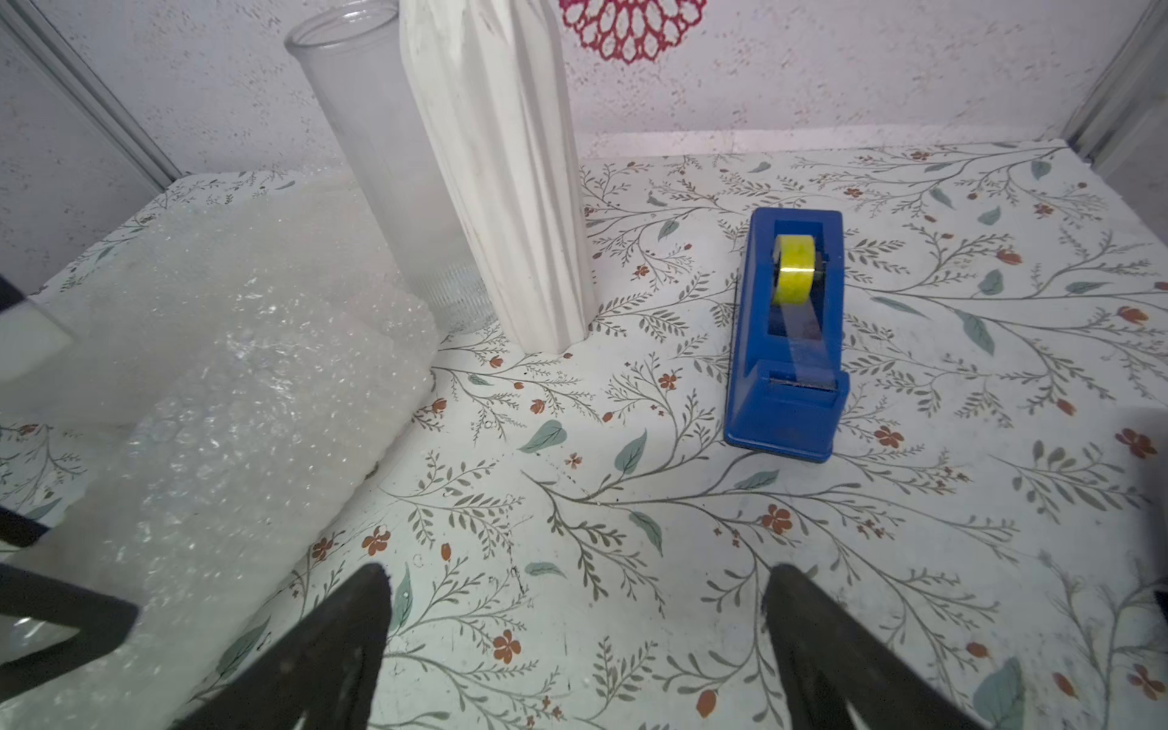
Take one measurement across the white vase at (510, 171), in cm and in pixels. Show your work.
Physical size ≈ 7.4 cm
Edge pixels: (445, 181), (577, 161)
Size in the image = √((577 - 445)² + (181 - 161)²) = 134 px
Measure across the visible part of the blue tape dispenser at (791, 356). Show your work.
Physical size ≈ 15.6 cm
Edge pixels: (783, 454), (804, 210)
Size in the image = √((804 - 783)² + (454 - 210)²) = 245 px
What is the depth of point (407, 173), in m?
0.26
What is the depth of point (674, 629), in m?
0.21
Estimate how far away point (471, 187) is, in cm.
22.1
